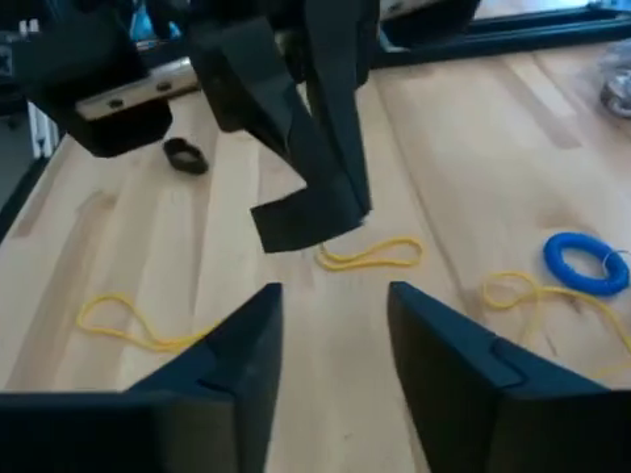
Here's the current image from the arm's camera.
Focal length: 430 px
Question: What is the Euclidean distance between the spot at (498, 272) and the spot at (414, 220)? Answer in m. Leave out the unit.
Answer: 0.077

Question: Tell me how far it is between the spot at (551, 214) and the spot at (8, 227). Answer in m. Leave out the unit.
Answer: 0.473

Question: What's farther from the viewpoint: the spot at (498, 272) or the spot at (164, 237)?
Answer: spot at (164, 237)

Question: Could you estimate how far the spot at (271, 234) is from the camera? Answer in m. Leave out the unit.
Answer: 0.171

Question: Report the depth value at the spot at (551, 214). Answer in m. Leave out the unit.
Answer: 0.346

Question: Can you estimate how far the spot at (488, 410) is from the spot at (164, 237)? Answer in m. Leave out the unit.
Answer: 0.335

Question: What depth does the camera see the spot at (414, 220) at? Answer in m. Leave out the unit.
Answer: 0.353

